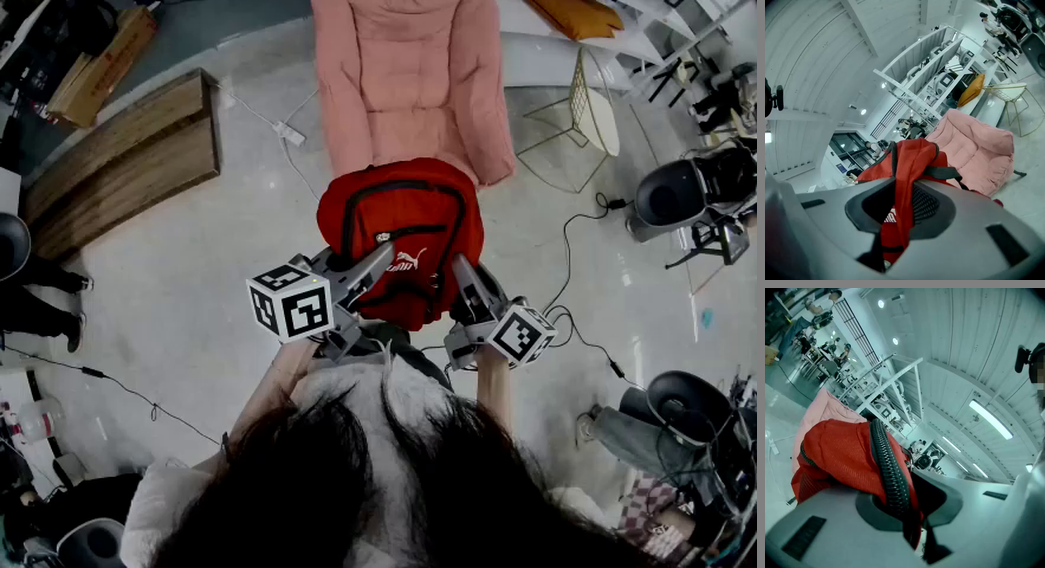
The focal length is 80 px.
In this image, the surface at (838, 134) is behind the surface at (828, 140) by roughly 2.7 m.
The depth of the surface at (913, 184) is 0.1 m.
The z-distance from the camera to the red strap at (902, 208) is 0.1 m.
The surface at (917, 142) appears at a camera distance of 0.1 m.
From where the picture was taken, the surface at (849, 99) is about 1.7 m away.
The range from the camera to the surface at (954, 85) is 0.8 m.
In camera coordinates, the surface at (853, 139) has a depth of 5.3 m.
